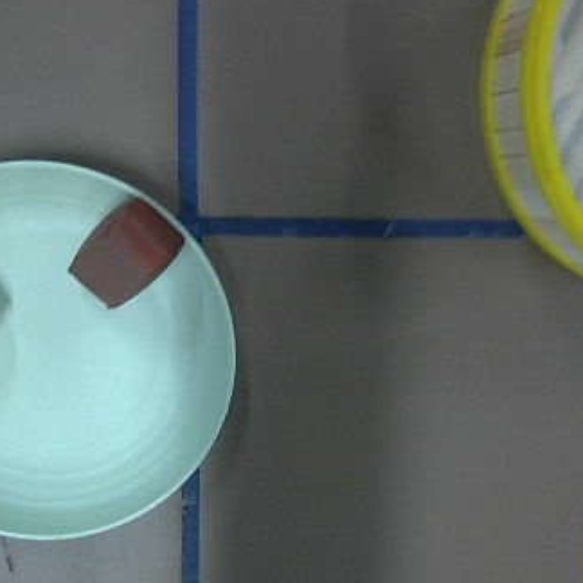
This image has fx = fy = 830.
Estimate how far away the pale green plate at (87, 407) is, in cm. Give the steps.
Real span ≈ 19.6 cm
Edge pixels: (38, 162), (38, 537)
Span in pixels = 537 − 162 = 375 px
Depth = focal length × real span / span in pixels = 830 × 19.6 / 375 = 43.4 cm
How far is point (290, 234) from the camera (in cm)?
44.4
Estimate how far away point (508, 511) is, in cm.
48.2
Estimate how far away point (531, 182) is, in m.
0.395
